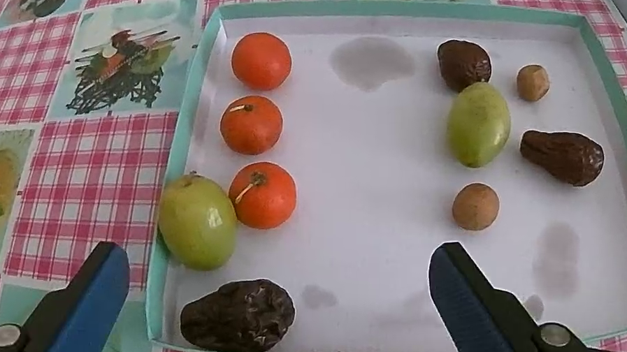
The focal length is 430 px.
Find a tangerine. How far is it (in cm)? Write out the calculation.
Location: (263, 204)
Opposite edges: (262, 162), (262, 229)
Apparent size = 229 - 162 = 67 px
True size ~ 3.5 cm
Distance = focal length * true size / apparent size = 430 * 3.5 / 67 = 22.5 cm
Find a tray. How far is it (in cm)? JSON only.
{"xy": [581, 100], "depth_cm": 25.3}
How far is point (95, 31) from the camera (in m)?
0.347
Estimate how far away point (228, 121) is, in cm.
24.5
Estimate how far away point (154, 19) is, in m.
0.344
